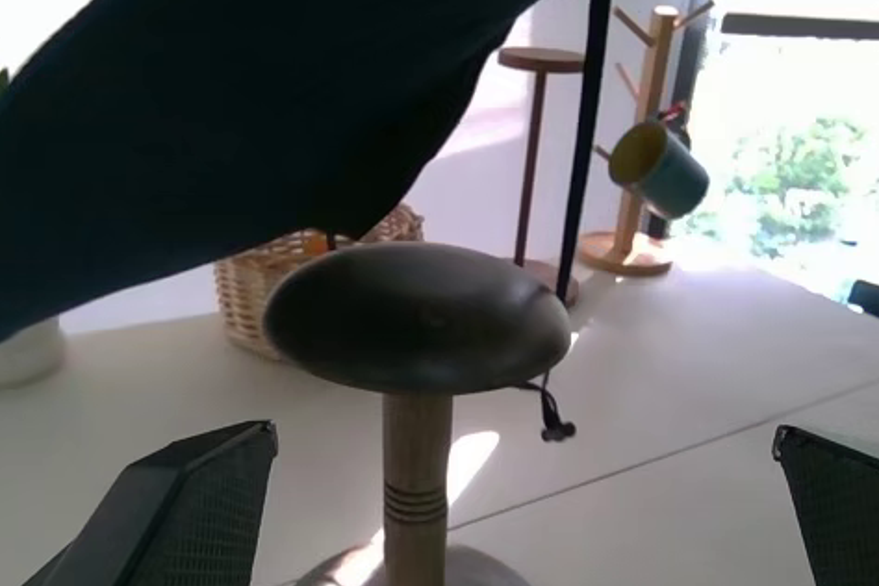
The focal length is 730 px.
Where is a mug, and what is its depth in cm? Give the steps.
Location: (651, 162)
Edge pixels: (623, 137), (695, 209)
Apparent size = sqrt((695 - 623)^2 + (209 - 137)^2) = 102 px
Real size: about 11.2 cm
Depth = focal length * real size / apparent size = 730 * 11.2 / 102 = 80.2 cm
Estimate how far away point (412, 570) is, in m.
0.33
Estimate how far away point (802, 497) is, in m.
0.10
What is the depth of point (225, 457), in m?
0.08
